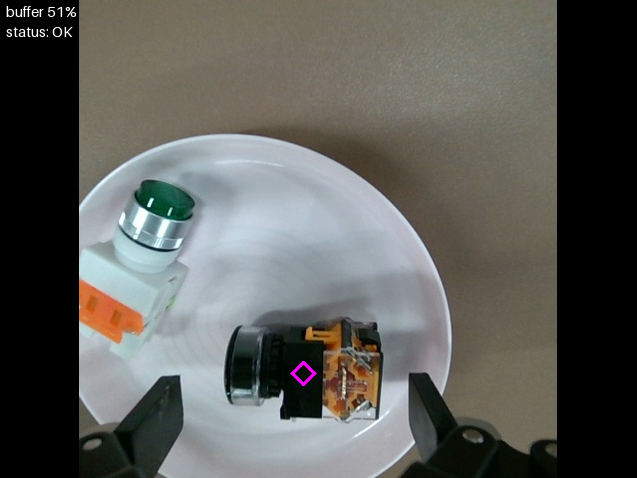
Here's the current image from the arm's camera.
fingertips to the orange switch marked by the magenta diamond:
Right: 0.4 cm, then up: 0.3 cm, then forward: 0.1 cm
